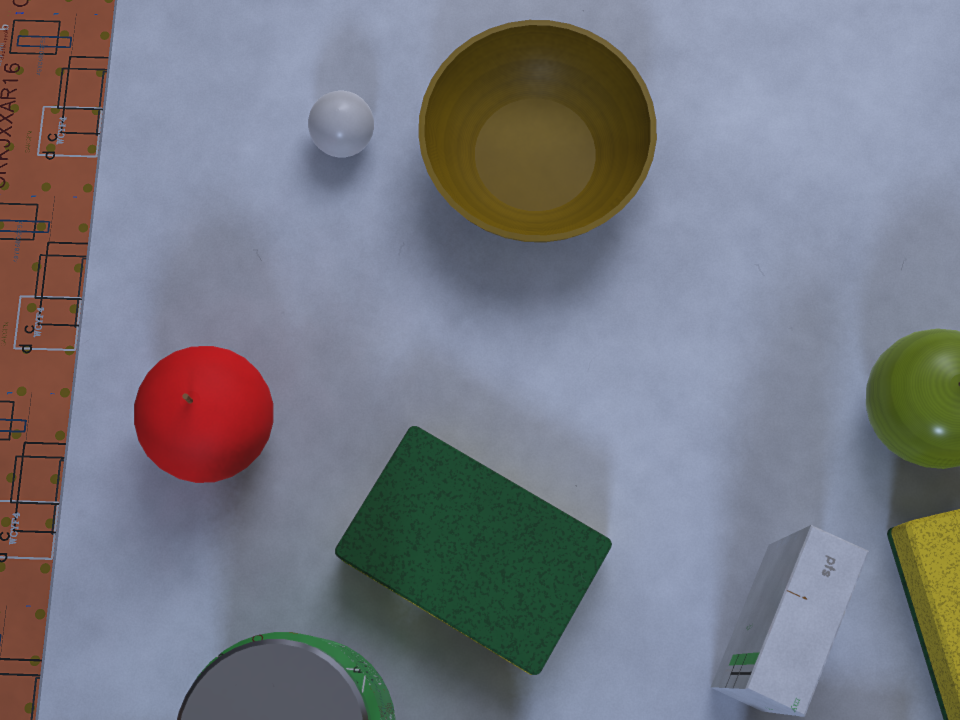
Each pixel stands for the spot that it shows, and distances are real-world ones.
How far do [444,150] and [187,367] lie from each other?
0.17 meters

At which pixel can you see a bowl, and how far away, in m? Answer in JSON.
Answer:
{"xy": [537, 130], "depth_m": 0.674}

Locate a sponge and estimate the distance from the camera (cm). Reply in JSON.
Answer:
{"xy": [474, 549], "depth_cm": 59.8}

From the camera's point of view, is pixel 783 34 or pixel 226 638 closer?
pixel 226 638

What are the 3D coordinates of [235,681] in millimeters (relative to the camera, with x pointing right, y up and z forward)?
(-96, -126, 508)

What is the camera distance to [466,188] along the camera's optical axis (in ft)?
2.16

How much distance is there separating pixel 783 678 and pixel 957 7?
0.38 m

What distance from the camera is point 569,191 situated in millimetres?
666

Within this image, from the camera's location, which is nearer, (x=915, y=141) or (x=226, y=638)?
(x=226, y=638)

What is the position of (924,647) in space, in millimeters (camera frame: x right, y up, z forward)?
(209, -135, 609)

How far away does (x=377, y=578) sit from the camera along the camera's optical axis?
0.59 m

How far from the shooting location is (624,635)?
0.62m

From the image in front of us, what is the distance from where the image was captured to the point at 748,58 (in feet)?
2.25

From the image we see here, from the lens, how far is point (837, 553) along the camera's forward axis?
540 mm

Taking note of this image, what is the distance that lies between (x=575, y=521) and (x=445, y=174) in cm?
18.6

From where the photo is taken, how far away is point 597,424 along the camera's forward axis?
64.1cm

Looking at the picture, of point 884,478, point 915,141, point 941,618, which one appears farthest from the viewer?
point 915,141

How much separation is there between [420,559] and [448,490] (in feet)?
0.11

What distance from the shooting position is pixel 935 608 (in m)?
0.59
